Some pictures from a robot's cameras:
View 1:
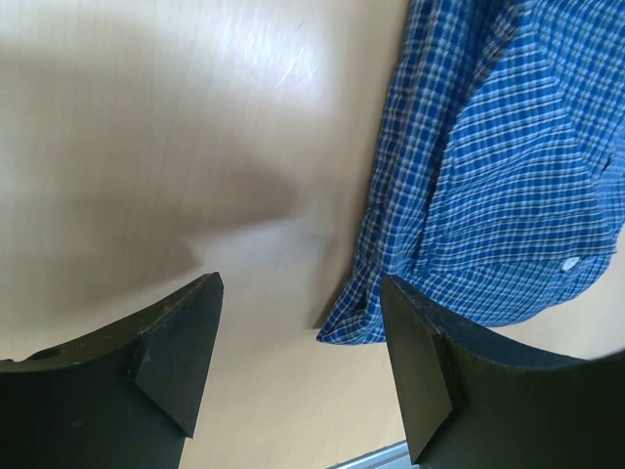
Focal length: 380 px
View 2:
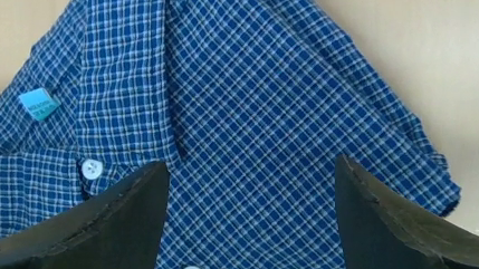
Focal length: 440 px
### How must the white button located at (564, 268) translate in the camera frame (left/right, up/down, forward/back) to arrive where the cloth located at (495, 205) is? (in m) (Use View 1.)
0.07 left / 0.03 up / 0.05 back

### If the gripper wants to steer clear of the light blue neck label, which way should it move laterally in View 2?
right

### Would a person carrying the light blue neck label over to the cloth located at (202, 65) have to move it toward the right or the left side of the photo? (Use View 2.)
right

